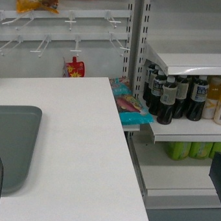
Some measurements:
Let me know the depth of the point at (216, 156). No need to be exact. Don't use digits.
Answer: Four inches
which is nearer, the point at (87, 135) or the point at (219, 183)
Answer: The point at (219, 183)
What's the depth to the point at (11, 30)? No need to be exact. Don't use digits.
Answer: Forty-three inches
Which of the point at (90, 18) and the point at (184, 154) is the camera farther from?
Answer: The point at (184, 154)
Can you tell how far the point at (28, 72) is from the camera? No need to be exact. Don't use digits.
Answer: Forty-seven inches
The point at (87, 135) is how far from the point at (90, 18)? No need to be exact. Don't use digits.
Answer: Twenty-nine inches
